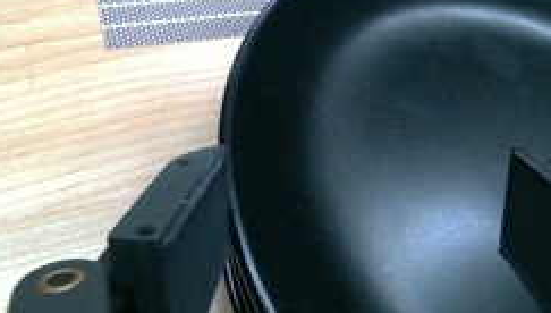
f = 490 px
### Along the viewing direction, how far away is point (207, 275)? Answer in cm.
about 8.6 centimetres

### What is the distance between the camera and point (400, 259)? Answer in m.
about 0.139 metres

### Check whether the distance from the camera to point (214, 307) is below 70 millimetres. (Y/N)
N

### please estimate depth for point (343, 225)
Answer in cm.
about 14.1 centimetres

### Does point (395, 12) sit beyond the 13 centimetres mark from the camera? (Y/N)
Y

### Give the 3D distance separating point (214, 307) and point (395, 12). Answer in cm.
about 12.9 centimetres

